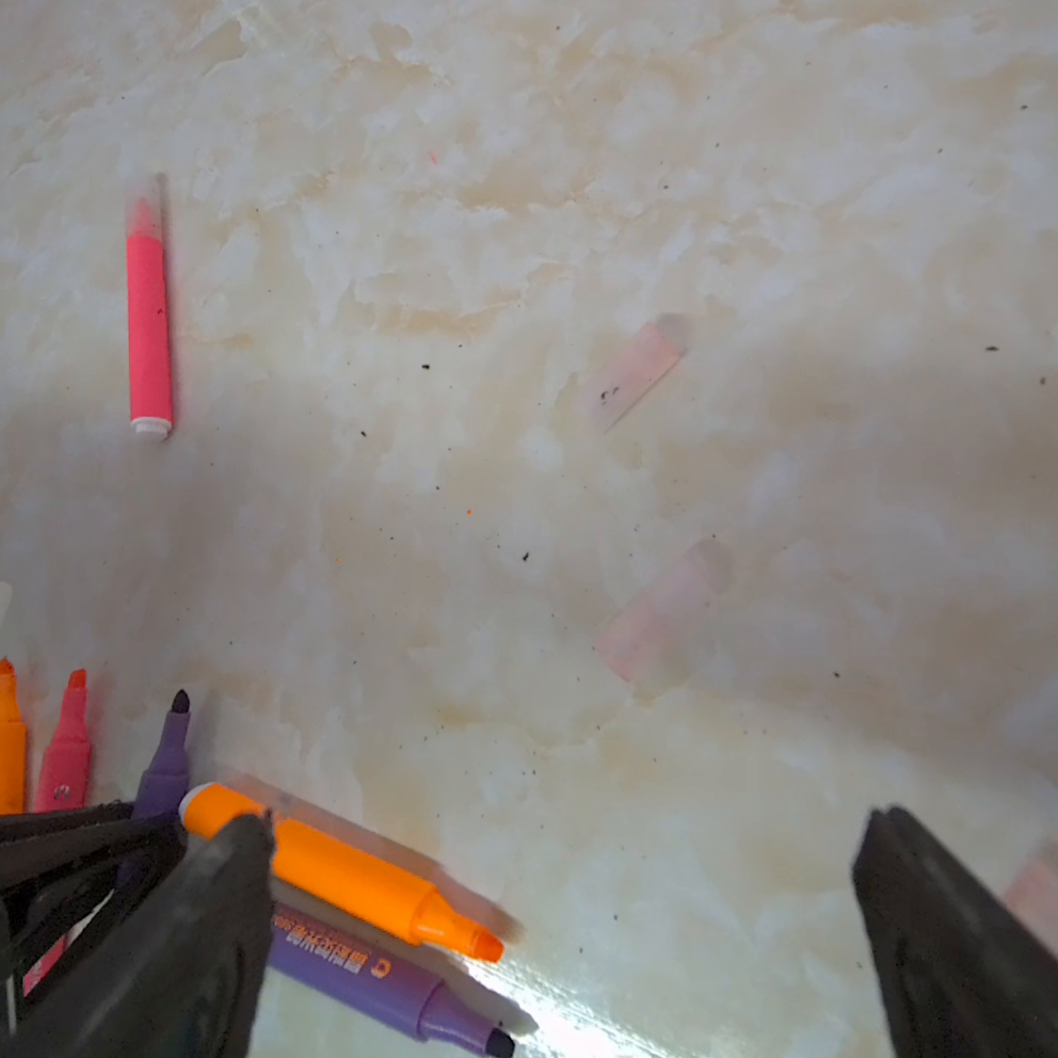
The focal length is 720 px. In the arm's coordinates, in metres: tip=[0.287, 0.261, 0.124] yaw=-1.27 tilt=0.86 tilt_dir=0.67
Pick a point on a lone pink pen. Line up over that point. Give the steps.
Lone pink pen: pixel (149, 333)
Going straight down, the gripper lands at: (720, 771)
Offset right in the image ≈ -0.238 m
Offset up in the image ≈ 0.163 m
Image right, in the arm's axes = (cos(yaw), sin(yaw)) = (cos(-1.27), sin(-1.27)) = (0.296, -0.955)
Image up, in the arm's axes = (-sin(yaw), cos(yaw)) = (0.955, 0.296)
Move = offset right · image right + offset up · image up = -0.238 · (0.296, -0.955) + 0.163 · (0.955, 0.296) = (0.085, 0.276) m
Goal = tip + move = (0.287, 0.261) + (0.085, 0.276) = (0.372, 0.537) m
Length of the move = √(0.085² + 0.276²) = 0.289 m
Lined up before moving (within 0.02 m)? 0.289 ≥ 0.02, so no
